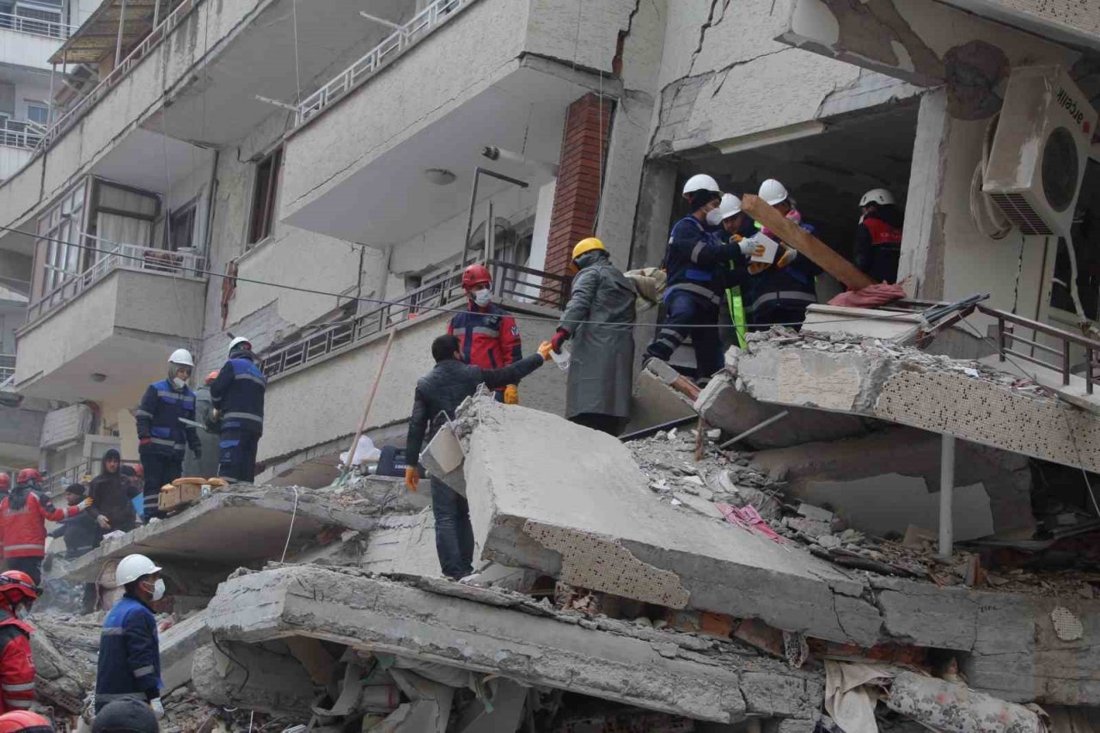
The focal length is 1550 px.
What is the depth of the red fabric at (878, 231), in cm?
1069.5
